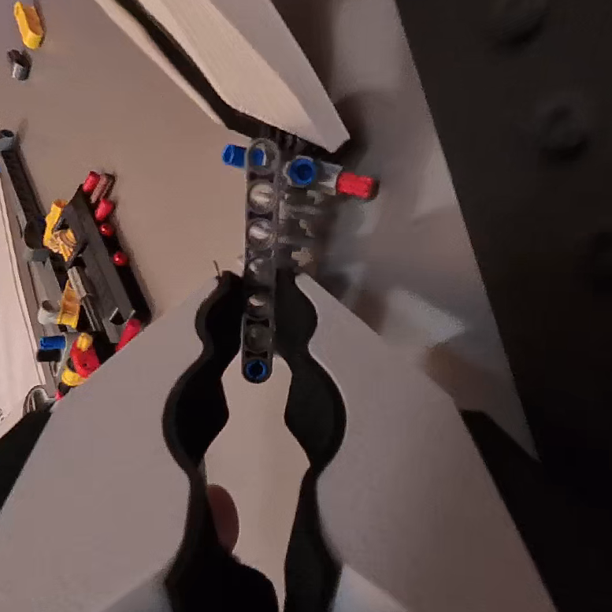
### From where the camera sits, does point (476, 180) lie nearer than point (65, 548)? Write 1 for yes and 0 for no.
0

### Please identify which of point (168, 198) and point (609, 243) is nearest the camera.
Point (609, 243)

### Give me the depth of point (173, 329). Report lengths in mm.
About 113 millimetres

### What's the straight distance from point (609, 243) over to point (476, 180) (mm)?
About 27 millimetres

